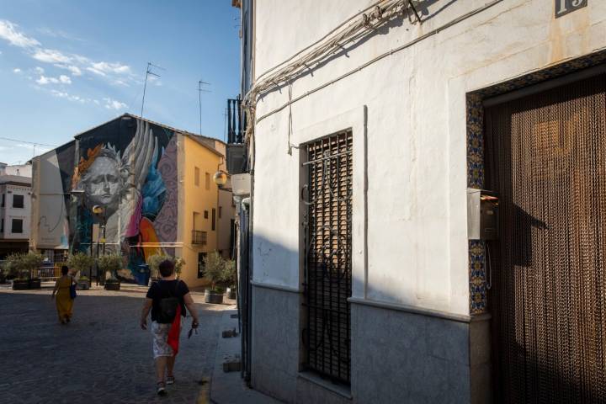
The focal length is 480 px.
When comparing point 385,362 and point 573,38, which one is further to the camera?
point 385,362

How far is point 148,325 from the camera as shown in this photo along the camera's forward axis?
12.4 m

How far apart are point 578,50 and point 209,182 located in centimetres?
2782

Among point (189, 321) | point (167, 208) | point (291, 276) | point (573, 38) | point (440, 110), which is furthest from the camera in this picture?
point (167, 208)

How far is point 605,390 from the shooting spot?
300cm

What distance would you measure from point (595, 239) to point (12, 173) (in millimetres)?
54211

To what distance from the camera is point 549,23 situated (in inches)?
123

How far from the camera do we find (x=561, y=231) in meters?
3.25

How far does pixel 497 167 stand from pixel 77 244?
93.1ft

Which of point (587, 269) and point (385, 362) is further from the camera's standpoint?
point (385, 362)

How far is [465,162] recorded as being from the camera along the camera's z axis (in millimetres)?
3652

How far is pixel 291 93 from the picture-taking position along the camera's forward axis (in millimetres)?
6051

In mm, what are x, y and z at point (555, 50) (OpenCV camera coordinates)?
(1638, -982, 3100)

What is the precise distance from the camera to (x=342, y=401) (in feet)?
15.6

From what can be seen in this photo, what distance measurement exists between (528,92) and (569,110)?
32cm

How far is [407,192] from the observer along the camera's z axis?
419 cm

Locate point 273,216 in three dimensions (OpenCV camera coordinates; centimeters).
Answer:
(-40, 20, 634)

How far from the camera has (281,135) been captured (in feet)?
20.5

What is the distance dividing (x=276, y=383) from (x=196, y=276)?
71.1 ft

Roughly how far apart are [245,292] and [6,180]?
4494 centimetres

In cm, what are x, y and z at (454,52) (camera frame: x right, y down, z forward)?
(121, -120, 382)

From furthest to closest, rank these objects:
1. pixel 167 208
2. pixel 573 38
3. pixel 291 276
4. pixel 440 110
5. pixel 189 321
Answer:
pixel 167 208 → pixel 189 321 → pixel 291 276 → pixel 440 110 → pixel 573 38

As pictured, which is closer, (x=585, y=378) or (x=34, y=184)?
(x=585, y=378)
